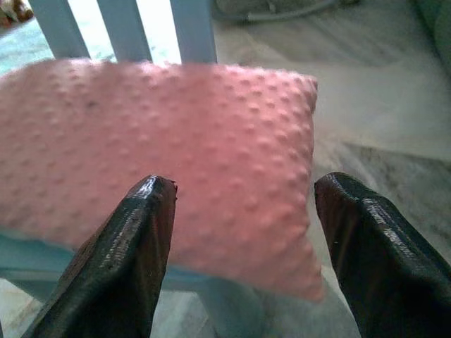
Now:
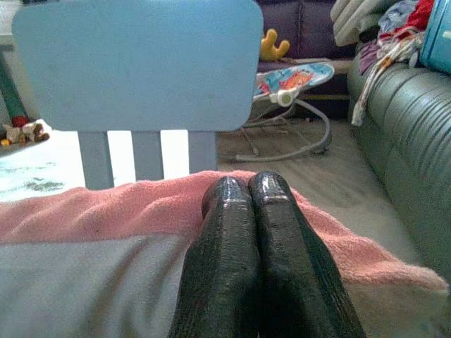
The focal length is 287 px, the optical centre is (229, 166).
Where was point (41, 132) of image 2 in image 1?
[23, 8]
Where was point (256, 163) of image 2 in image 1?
[273, 22]
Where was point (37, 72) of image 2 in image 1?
out of view
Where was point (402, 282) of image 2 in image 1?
moved
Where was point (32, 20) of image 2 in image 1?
out of view
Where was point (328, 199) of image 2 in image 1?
[357, 60]
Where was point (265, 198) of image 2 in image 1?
on the gripper
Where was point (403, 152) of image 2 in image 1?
out of view
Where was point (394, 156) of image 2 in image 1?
out of view
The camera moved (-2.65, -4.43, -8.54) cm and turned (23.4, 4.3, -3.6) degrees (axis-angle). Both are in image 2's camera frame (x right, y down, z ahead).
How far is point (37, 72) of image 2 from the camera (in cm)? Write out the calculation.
Match in image 1: out of view, so can't triangulate
Depth ≈ 45.3 cm
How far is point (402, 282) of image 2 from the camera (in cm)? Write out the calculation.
Match in image 1: it moved, so can't triangulate
Depth ≈ 8.4 cm
